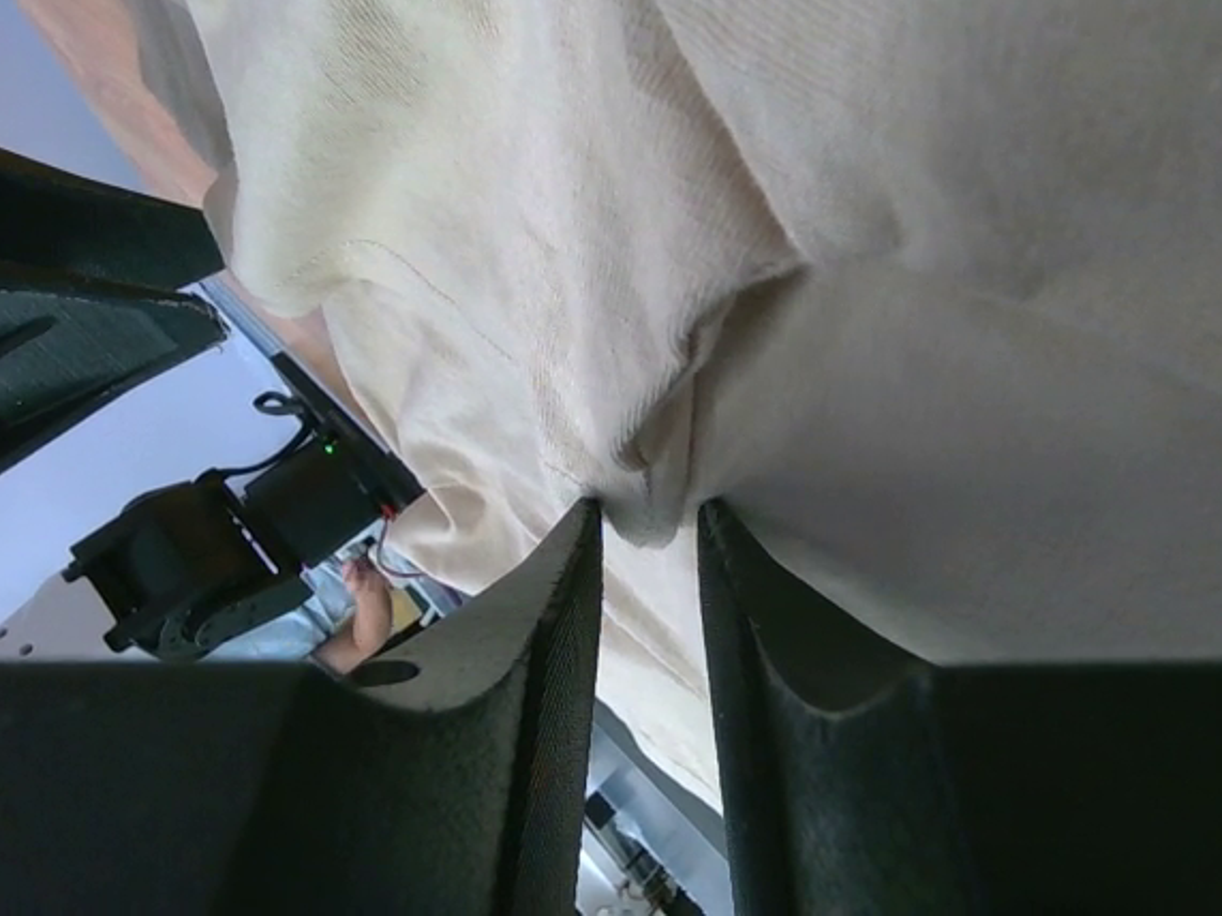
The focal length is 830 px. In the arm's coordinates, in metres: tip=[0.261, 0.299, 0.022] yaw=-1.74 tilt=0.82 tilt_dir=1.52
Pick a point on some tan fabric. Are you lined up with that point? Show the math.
Tan fabric: at (668, 426)
Going straight down, the gripper lands at: (652, 512)
Error right in the image ≈ 0.002 m
Error up in the image ≈ 0.026 m
Image right, in the arm's axes = (cos(yaw), sin(yaw)) = (cos(-1.74), sin(-1.74)) = (-0.168, -0.986)
Image up, in the arm's axes = (-sin(yaw), cos(yaw)) = (0.986, -0.168)
Move = error right × image right + error up × image up = 0.002 × (-0.168, -0.986) + 0.026 × (0.986, -0.168) = (0.025, -0.006) m
New position = tip + move = (0.261, 0.299) + (0.025, -0.006) = (0.286, 0.293) m
Distance to move = √(0.025² + (-0.006)²) = 0.026 m
Lined up (within 0.02 m)? 0.026 ≥ 0.02, so no
